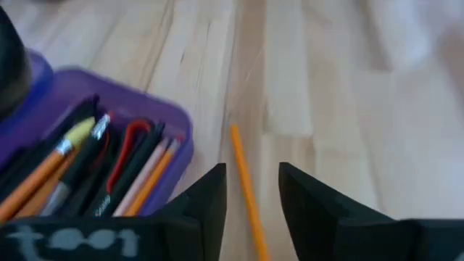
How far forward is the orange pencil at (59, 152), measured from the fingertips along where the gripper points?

0.053 metres

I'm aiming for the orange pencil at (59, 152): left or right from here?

left

